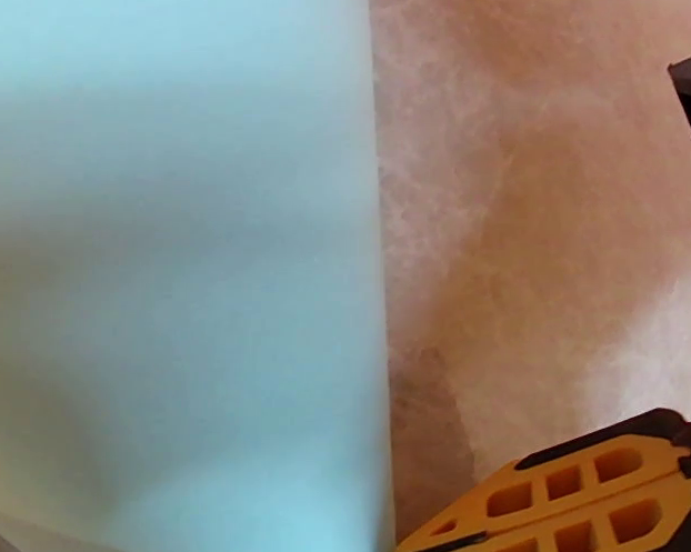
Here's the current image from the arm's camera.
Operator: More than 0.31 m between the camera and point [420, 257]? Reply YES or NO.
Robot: NO
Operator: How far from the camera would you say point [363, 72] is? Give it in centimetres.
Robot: 15.3 cm, roughly.
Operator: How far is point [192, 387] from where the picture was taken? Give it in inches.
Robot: Approximately 4.8 in.
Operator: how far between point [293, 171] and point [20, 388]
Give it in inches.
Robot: It's about 2.5 in.
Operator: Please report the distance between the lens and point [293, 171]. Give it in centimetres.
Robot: It's about 13.9 cm away.
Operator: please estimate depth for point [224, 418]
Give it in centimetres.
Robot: The depth is 12.5 cm.
